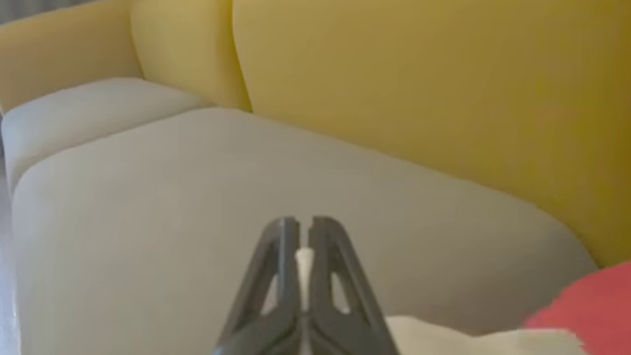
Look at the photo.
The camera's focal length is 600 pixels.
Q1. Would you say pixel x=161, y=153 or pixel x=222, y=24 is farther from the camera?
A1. pixel x=222, y=24

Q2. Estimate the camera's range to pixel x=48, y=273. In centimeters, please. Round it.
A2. 75

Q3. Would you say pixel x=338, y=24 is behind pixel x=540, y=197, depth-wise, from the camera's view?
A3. yes

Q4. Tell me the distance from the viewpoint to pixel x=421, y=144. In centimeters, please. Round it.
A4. 89

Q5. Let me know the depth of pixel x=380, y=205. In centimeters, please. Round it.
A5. 70

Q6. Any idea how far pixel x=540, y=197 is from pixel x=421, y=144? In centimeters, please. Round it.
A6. 23

